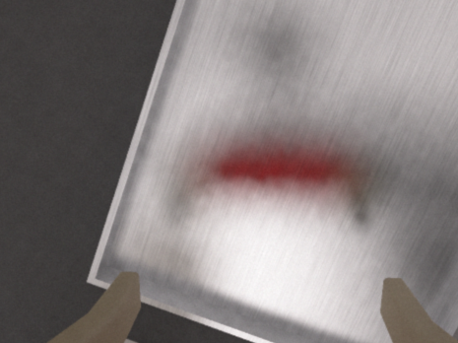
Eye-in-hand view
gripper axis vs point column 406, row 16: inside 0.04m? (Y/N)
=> N
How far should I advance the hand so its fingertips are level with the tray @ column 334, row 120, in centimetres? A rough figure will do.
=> about 3cm
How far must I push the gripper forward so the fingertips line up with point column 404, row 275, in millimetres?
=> about 30mm
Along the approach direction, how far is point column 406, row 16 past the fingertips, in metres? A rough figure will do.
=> about 0.03m
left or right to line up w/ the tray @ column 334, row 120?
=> right
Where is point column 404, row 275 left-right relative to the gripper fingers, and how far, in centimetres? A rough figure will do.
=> right 5cm
